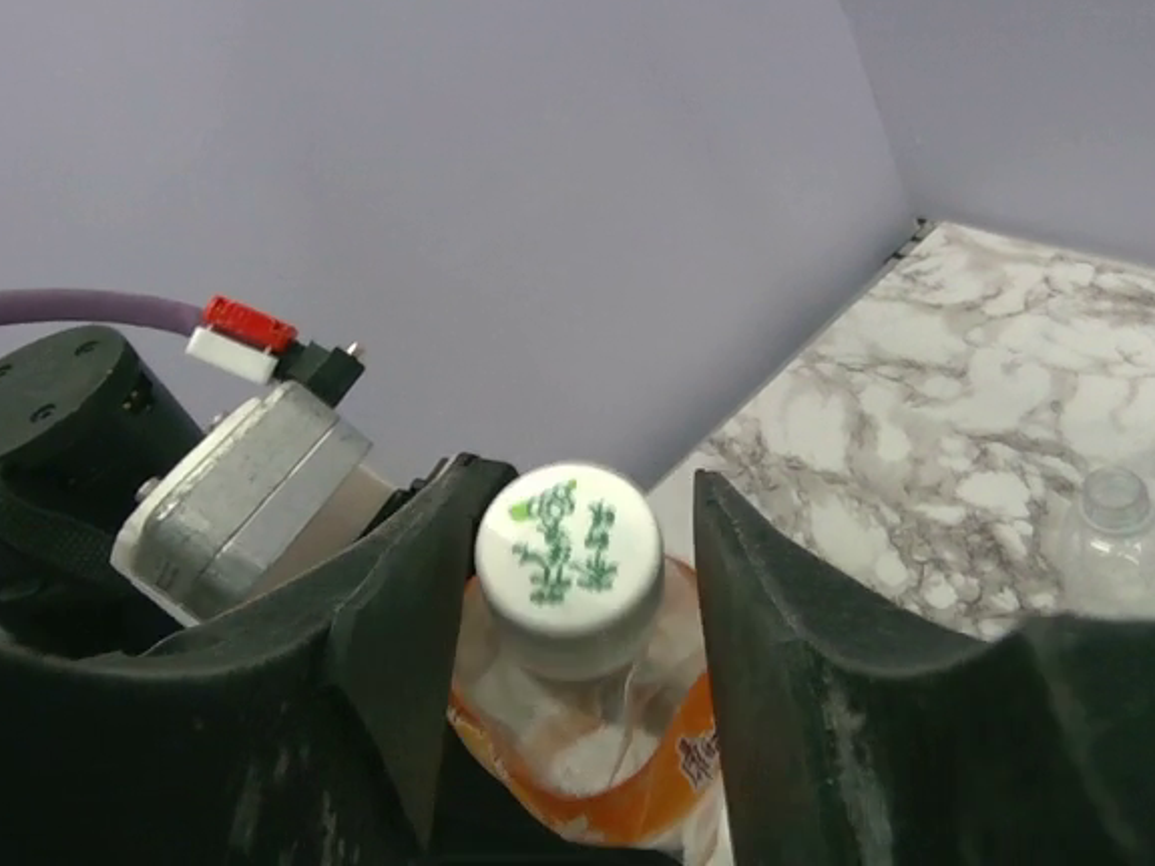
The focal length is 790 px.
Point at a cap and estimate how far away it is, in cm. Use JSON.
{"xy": [571, 539], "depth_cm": 12.9}
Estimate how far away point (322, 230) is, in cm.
59.6
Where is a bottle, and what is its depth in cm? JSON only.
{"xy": [1127, 559], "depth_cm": 38.1}
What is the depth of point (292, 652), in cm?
7.1
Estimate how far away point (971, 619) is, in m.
0.57
